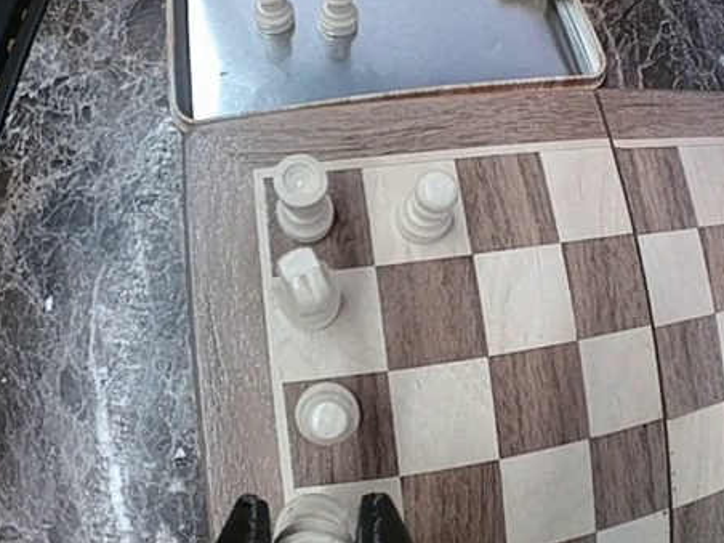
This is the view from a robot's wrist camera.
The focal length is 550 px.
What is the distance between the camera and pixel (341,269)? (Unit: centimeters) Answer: Roughly 15.9 cm from the viewpoint.
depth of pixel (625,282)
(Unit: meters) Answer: That's 0.165 m.
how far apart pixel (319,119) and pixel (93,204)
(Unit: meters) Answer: I'd say 0.088 m.
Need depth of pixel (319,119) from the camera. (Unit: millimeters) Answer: 168 mm from the camera.
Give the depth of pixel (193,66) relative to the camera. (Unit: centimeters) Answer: Estimated at 19.3 cm.
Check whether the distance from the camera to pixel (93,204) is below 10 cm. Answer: no
